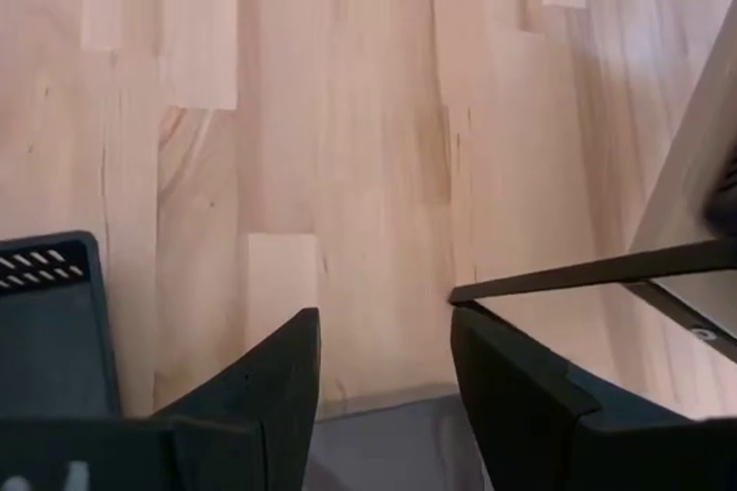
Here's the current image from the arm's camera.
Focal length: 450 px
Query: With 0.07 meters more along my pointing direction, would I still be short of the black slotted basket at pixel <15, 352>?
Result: Yes.
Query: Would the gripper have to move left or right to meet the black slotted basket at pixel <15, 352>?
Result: Left.
